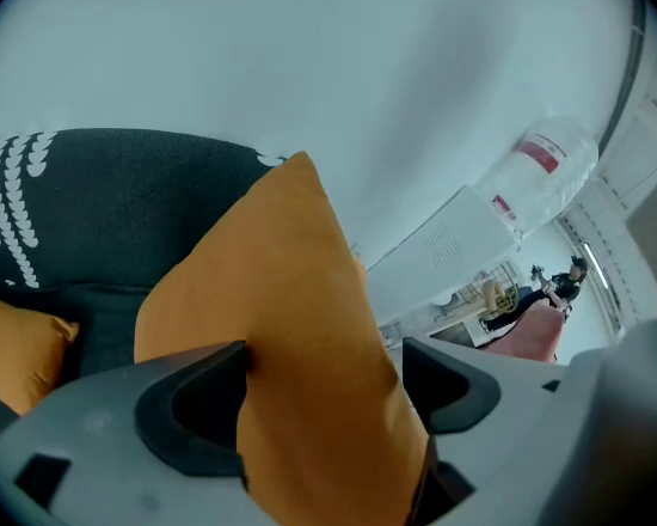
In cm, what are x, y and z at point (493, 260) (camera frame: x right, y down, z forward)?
(54.7, -0.3, 47.6)

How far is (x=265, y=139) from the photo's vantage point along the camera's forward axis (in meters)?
0.25

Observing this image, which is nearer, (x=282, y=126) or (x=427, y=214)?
(x=282, y=126)

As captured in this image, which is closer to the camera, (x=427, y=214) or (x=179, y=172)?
(x=179, y=172)

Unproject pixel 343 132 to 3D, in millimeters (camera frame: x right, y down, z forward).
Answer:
(28, -238, 282)

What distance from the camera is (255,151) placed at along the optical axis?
252 mm

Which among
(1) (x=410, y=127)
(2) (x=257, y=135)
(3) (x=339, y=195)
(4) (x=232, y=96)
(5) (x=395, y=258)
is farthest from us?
(5) (x=395, y=258)

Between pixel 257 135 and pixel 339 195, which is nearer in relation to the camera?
pixel 257 135

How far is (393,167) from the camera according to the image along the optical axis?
1.286 ft

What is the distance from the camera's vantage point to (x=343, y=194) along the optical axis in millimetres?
422

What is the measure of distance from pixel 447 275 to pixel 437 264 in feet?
0.18

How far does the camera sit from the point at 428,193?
1.706ft

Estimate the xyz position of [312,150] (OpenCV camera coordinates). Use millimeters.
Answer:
(-29, -208, 295)

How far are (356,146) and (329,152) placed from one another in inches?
2.30

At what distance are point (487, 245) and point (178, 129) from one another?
82.7 cm

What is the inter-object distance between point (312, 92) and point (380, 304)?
2.862ft

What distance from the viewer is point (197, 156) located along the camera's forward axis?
0.656 ft

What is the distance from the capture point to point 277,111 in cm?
21.8

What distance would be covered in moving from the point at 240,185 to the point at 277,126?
114 millimetres

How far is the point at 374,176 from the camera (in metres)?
0.40

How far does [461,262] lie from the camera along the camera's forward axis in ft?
1.85

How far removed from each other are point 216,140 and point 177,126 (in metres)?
0.07

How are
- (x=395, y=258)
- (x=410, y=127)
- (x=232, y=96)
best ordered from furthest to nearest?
(x=395, y=258)
(x=410, y=127)
(x=232, y=96)
